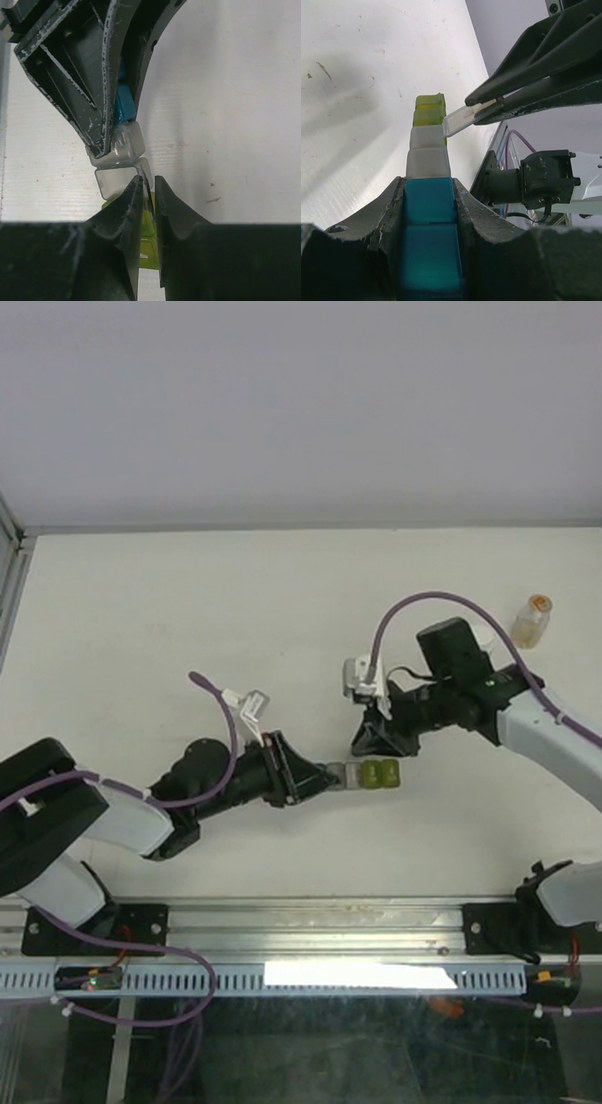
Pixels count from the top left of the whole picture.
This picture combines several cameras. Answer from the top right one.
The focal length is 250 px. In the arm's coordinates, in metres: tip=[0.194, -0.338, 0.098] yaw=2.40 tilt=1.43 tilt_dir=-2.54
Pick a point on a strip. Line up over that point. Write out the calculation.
Strip: pixel (428, 148)
Spot straight below the gripper: (341, 198)
Error right in the image: about -0.013 m (measured in the arm's xy plane; from this camera angle, the point appears right of the landing spot)
Error up in the image: about 0.016 m
Image right, in the arm's axes = (cos(yaw), sin(yaw)) = (cos(2.40), sin(2.40)) = (-0.737, 0.675)
Image up, in the arm's axes = (-sin(yaw), cos(yaw)) = (-0.675, -0.737)
Move = error right * image right + error up * image up = -0.013 * (-0.737, 0.675) + 0.016 * (-0.675, -0.737) = (-0.001, -0.021) m
New position = tip + move = (0.194, -0.338) + (-0.001, -0.021) = (0.193, -0.359) m
Distance to move = sqrt((-0.001)^2 + (-0.021)^2) = 0.021 m
Lined up already (within 0.02 m)? 0.021 >= 0.02, so no
